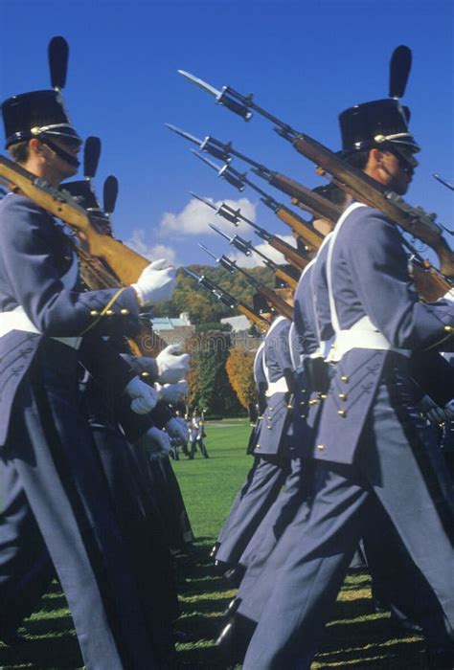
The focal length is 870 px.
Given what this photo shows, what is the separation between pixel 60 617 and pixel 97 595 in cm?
246

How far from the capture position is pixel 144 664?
11.2ft

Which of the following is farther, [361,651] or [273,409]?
[273,409]

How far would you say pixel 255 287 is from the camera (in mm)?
9336

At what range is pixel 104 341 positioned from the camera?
4.29 meters

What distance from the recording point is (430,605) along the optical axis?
11.9 feet

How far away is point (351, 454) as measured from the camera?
3436 mm

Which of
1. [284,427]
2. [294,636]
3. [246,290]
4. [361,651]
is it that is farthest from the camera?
[246,290]

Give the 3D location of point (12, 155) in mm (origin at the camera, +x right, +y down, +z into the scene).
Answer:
(-1012, -849, 4133)

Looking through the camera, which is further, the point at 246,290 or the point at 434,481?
the point at 246,290

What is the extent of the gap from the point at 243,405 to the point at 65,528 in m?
69.7

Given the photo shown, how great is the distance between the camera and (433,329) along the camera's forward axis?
3562 mm

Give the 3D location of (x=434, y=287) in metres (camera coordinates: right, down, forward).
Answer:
(1.05, -0.24, 4.41)

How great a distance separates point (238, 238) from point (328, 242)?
19.3 ft

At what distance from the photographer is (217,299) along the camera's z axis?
11.2 meters

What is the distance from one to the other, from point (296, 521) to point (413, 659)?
1439 millimetres

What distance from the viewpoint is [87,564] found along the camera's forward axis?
3416mm

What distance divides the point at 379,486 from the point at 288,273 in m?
5.02

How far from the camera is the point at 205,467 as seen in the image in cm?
2181

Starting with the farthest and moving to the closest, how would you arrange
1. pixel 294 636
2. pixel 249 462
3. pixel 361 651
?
pixel 249 462
pixel 361 651
pixel 294 636

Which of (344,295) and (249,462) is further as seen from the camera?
(249,462)

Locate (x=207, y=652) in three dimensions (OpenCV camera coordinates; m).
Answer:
(-0.11, 1.71, 4.72)

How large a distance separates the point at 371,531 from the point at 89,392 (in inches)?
57.5
